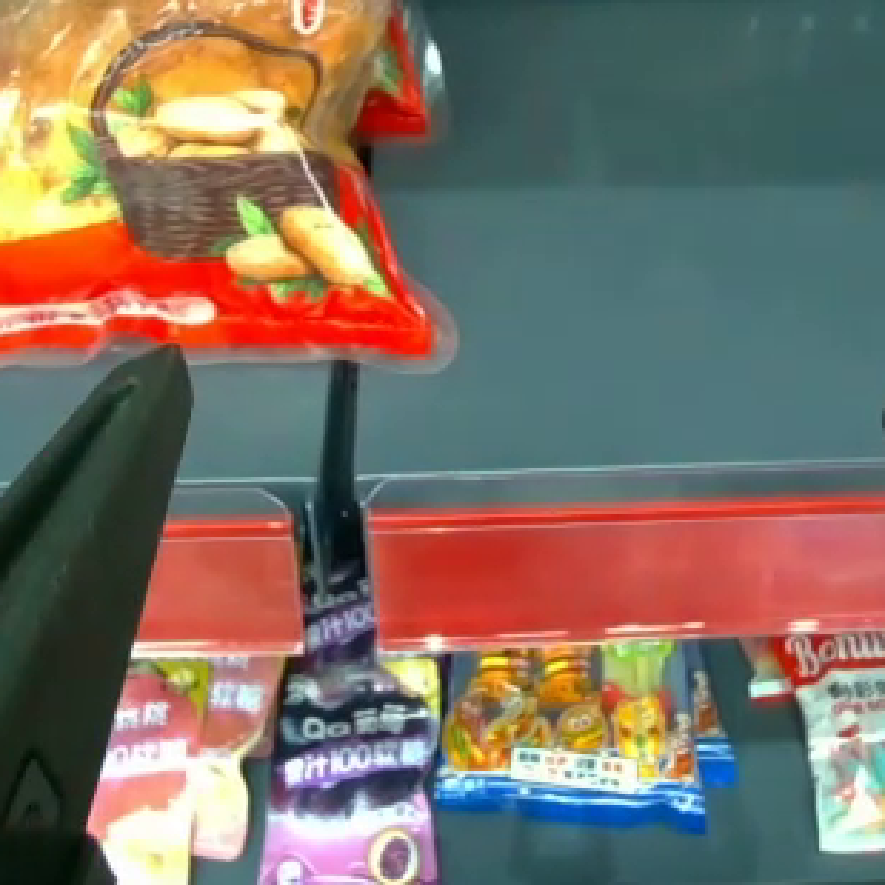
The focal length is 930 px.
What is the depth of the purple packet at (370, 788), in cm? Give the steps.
Real size ≈ 10.0 cm
Edges: (273, 790), (424, 787)
Size in pixels = √((424 − 273)² + (790 − 787)²) = 151 px
Depth = focal length × real size / size in pixels = 930 × 10.0 / 151 = 61.6 cm
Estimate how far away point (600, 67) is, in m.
0.390
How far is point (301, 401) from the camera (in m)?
0.264
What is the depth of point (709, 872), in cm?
54.9
